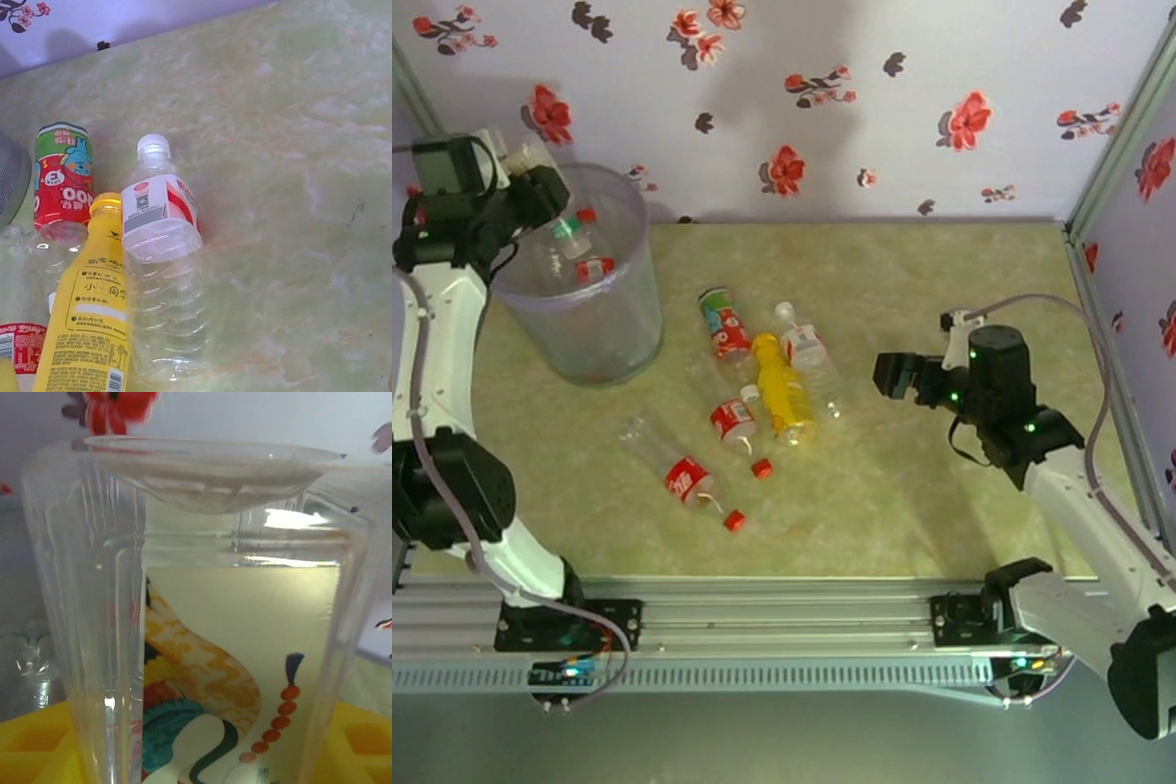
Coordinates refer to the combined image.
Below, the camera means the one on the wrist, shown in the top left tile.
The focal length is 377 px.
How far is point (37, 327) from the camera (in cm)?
33.4
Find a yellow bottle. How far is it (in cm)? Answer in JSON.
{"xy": [88, 340], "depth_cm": 26.6}
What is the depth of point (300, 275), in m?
0.291
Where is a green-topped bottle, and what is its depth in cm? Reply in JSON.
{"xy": [61, 181], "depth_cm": 37.8}
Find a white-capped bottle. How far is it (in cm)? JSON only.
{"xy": [164, 264], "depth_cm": 31.8}
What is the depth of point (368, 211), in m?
0.291
